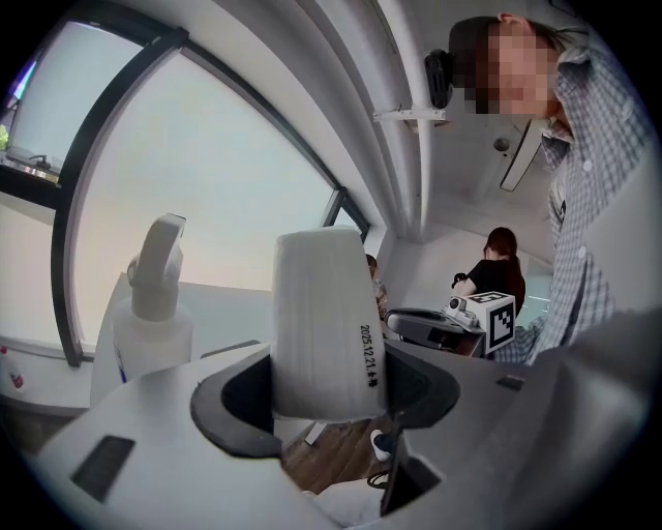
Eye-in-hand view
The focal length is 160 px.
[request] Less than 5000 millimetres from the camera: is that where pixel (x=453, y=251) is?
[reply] Yep
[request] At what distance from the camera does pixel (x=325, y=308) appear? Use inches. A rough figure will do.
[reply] Around 4 inches
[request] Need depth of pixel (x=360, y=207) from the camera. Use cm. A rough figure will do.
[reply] Around 168 centimetres
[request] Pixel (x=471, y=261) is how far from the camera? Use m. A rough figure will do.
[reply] Around 2.16 metres
